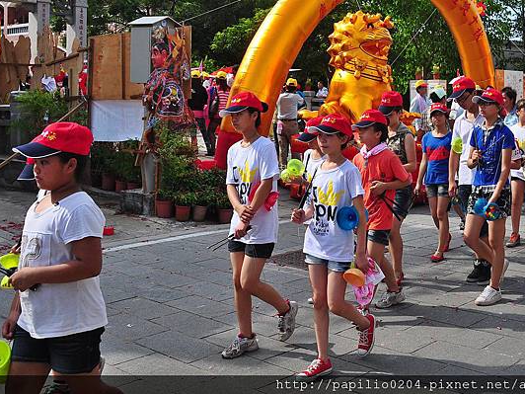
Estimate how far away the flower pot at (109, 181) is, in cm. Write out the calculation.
Edges: (108, 173), (108, 190)
True size: about 28.6 cm
Size in the image = 190 - 173 = 17 px
Focal length: about 710 px
Distance = focal length * true size / size in the image = 710 * 28.6 / 17 = 1194.5 cm
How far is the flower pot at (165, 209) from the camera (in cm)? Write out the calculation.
Edges: (163, 199), (163, 218)
True size: about 26.4 cm
Size in the image = 218 - 199 = 19 px
Distance = focal length * true size / size in the image = 710 * 26.4 / 19 = 986.5 cm
